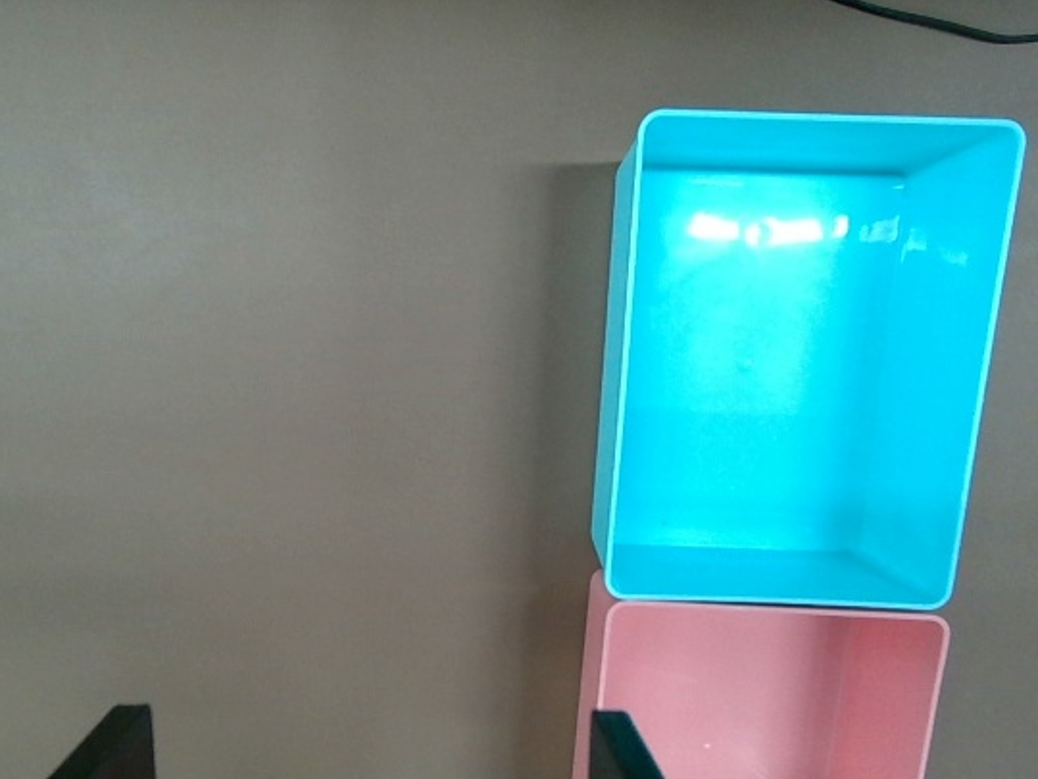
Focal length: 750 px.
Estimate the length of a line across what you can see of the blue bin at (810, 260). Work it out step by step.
True span ≈ 32.3 cm
Edge pixels: (789, 603), (823, 115)
Span in the image = sqrt((823 - 789)^2 + (603 - 115)^2) = 489 px
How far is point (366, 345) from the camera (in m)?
0.59
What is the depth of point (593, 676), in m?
0.57
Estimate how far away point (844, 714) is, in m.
0.62
